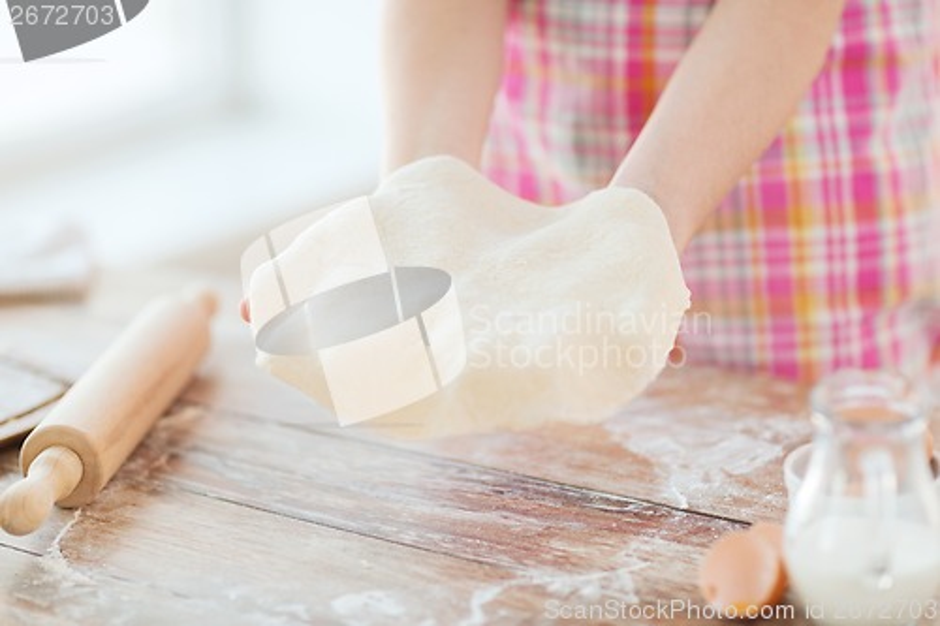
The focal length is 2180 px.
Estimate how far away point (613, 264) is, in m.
1.434
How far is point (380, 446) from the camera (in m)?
1.622
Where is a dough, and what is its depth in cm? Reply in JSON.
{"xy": [510, 296], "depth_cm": 144.2}
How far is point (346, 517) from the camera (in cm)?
150.3
